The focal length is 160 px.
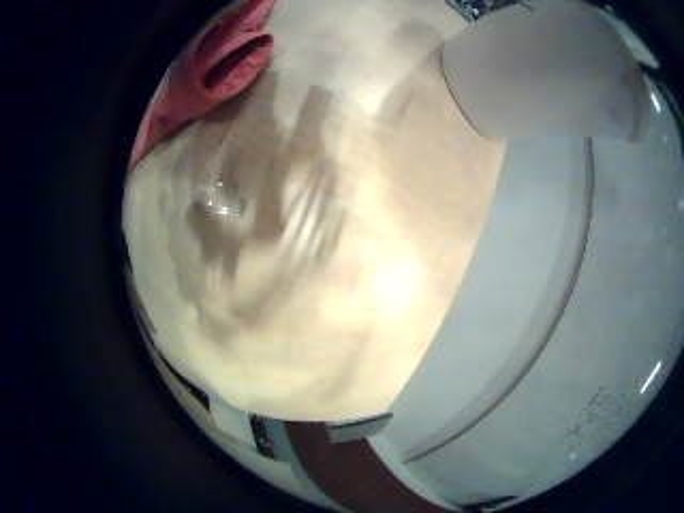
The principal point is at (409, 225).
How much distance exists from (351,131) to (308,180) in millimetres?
50

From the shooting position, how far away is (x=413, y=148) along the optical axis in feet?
0.461

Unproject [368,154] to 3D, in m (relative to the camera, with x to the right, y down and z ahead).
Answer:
(-0.033, -0.057, 0.120)

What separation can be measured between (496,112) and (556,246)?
1.887ft

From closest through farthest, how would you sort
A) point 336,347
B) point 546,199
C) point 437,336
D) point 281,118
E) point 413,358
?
point 281,118
point 336,347
point 413,358
point 546,199
point 437,336

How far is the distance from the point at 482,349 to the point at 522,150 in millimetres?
920

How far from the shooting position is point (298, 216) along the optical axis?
101 mm

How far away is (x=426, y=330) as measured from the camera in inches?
8.01

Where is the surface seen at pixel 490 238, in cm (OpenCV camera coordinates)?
(35.9, 5.6, 66.7)

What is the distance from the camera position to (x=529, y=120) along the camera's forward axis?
12.2cm

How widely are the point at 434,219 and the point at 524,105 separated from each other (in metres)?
0.149

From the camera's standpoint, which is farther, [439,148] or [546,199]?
[546,199]

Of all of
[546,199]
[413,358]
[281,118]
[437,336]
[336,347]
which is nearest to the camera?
[281,118]

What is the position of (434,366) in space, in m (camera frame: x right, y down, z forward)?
(0.127, 0.718, 0.642)

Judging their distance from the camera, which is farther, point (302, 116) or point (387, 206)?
point (387, 206)

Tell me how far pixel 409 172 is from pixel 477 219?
12.6cm

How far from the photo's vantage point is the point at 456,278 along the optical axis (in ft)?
0.703

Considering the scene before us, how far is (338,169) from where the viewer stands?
0.111 meters

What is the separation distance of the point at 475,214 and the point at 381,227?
0.136m

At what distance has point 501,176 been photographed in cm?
69.7

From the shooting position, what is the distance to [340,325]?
0.133 m

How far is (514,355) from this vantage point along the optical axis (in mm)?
423

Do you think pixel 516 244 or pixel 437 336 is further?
pixel 437 336
